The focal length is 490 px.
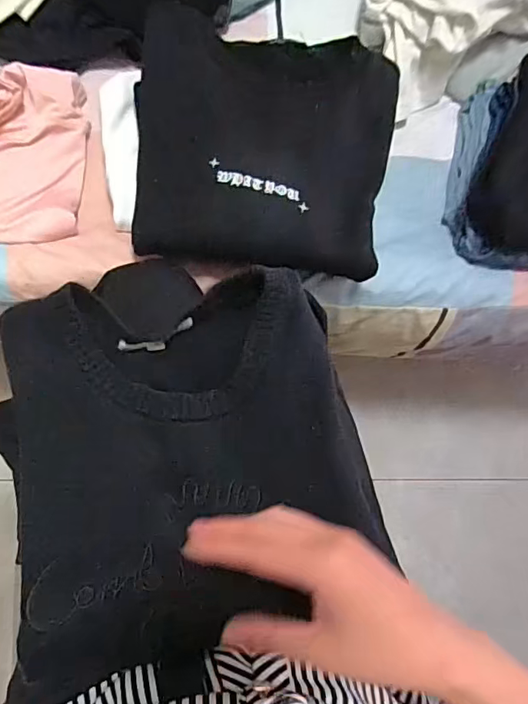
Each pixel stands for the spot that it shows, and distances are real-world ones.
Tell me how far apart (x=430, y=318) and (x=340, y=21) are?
0.424 m

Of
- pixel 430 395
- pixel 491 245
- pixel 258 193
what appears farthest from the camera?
pixel 430 395

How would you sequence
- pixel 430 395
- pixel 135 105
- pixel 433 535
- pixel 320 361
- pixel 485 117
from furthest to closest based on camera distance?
pixel 430 395 > pixel 433 535 > pixel 485 117 > pixel 135 105 > pixel 320 361

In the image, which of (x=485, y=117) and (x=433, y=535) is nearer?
(x=485, y=117)

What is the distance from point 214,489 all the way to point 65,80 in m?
0.502

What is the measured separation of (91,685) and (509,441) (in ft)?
3.337

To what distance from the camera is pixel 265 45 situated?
57.6cm

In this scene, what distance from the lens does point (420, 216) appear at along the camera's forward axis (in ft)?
2.280

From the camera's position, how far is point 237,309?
1.267 ft

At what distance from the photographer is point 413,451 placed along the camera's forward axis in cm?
111.1

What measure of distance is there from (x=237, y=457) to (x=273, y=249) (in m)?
0.251

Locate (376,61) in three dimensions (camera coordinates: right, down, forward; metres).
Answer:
(0.115, -0.311, 0.585)

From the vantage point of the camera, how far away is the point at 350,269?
0.560m

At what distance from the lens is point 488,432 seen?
3.579 feet

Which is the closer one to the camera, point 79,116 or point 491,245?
point 79,116

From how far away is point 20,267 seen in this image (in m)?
0.514

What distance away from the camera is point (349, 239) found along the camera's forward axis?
554 mm

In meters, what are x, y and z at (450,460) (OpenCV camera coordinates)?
(0.386, 0.236, 1.098)

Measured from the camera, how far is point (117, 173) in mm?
566

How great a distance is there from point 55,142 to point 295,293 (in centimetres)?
36.9

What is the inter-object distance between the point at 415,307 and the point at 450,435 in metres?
0.543

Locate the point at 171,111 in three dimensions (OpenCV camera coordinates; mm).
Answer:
(-96, -240, 509)

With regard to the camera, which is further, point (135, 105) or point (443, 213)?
point (443, 213)
